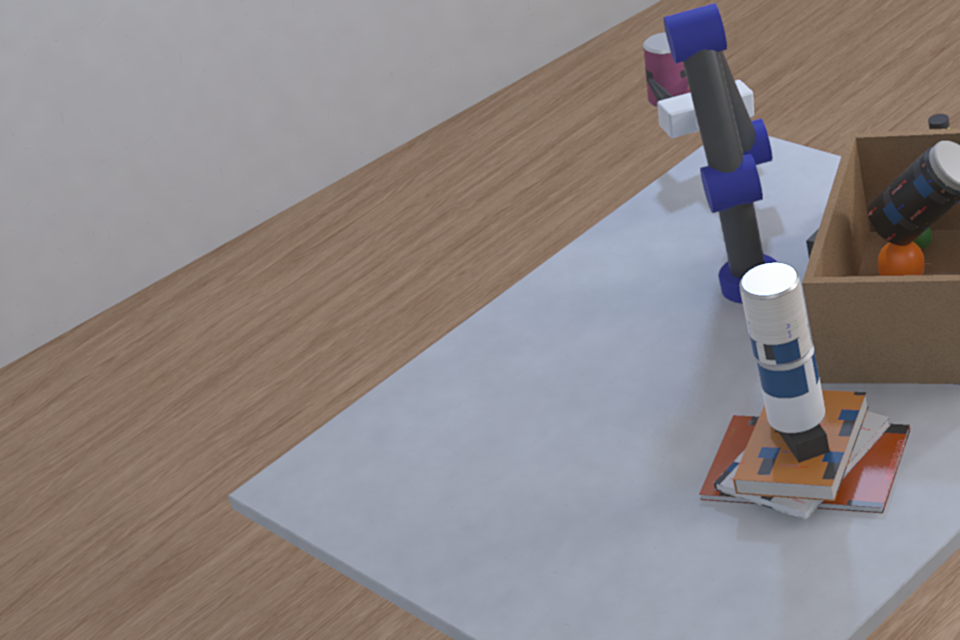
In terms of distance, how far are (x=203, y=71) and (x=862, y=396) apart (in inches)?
109.56

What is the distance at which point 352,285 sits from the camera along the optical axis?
496.7 centimetres

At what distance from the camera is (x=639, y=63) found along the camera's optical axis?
18.245ft

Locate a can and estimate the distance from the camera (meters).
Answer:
(775, 314), 2.477 meters

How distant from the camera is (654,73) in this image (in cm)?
335.2

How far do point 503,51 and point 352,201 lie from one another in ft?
2.135

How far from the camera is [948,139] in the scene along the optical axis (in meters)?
2.916

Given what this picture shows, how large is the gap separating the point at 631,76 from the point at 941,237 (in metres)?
2.586

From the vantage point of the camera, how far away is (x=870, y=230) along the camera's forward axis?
10.009 ft

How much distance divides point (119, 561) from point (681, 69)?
1714 mm

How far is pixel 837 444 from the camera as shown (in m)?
2.598

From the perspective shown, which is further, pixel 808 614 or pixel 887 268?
pixel 887 268

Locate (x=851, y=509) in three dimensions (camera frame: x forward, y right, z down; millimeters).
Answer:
(2561, 471, 240)

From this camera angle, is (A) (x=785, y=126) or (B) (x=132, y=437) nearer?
(B) (x=132, y=437)

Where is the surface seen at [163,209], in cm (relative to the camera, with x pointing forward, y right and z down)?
(514.5, -80.6, -28.1)

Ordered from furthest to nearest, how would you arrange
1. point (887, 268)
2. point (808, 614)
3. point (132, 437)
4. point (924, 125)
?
point (924, 125) > point (132, 437) > point (887, 268) > point (808, 614)

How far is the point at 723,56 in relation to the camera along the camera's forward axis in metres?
2.908

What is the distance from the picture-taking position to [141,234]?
5134mm
